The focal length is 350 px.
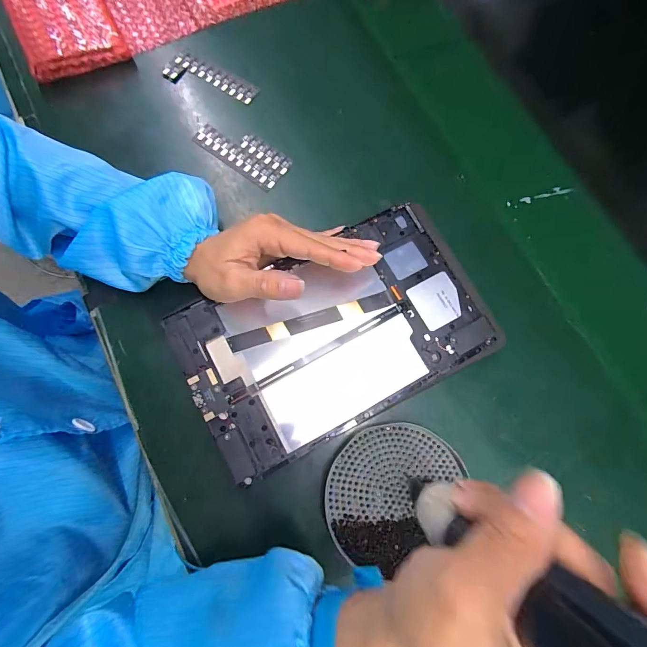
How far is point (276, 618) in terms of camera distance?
0.181 meters

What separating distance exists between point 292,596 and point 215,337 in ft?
0.599

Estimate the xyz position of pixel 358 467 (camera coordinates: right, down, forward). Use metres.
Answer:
(0.029, 0.118, 0.284)

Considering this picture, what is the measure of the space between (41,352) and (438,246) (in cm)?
34.9

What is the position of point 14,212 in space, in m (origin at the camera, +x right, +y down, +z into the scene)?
(-0.253, -0.091, 0.289)

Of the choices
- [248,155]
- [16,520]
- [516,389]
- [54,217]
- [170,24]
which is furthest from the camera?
[170,24]

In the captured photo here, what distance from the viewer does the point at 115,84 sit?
37.6cm

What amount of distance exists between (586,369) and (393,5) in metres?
0.480

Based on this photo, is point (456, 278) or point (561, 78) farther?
point (561, 78)

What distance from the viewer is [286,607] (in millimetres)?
183

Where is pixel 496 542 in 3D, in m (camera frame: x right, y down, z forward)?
(0.067, 0.084, 0.132)

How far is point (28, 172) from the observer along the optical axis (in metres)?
0.267

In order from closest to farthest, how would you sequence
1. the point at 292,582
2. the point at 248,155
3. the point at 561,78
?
the point at 292,582
the point at 248,155
the point at 561,78

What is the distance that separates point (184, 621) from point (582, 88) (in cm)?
114.9

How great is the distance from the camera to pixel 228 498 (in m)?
0.283

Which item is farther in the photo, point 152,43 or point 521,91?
point 521,91

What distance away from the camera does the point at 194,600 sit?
223 mm

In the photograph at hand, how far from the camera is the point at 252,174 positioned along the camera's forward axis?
352 mm

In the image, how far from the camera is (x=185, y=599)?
22.6 centimetres

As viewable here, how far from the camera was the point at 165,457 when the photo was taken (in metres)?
0.284

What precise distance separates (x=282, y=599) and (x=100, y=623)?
14.5 centimetres

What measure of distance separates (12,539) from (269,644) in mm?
198

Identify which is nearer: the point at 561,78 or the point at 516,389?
the point at 516,389
